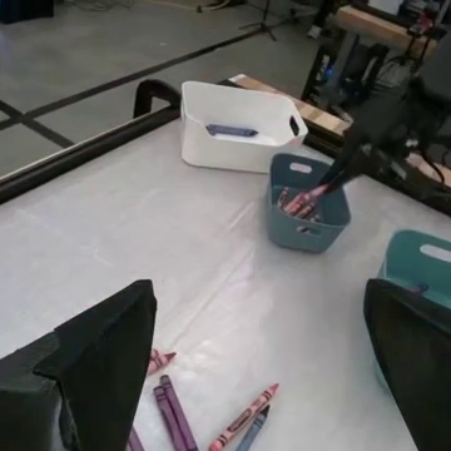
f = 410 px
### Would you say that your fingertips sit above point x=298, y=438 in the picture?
Yes.

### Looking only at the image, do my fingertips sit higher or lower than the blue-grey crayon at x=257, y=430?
In the image, the fingertips appear higher than the blue-grey crayon at x=257, y=430.

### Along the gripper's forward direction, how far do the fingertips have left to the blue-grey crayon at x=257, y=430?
Projected onto the approach axis, the distance from the fingertips to the blue-grey crayon at x=257, y=430 comes to 18.1 centimetres.

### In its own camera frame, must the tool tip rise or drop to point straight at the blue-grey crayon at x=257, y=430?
In the wrist camera frame, the gripper points at the blue-grey crayon at x=257, y=430 by going down.

